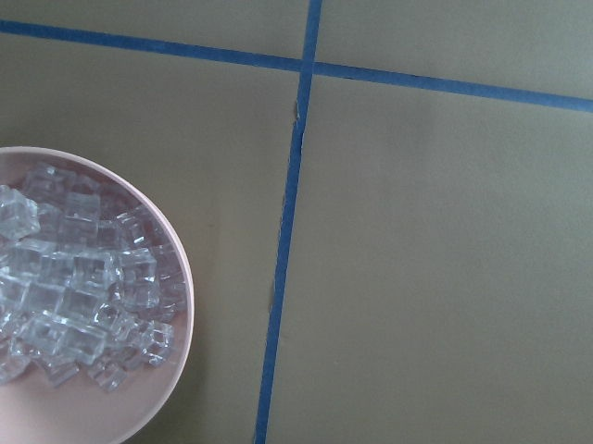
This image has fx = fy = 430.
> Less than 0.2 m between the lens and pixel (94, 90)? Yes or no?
no
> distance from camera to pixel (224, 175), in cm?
35 cm
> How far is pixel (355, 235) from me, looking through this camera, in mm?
362 mm
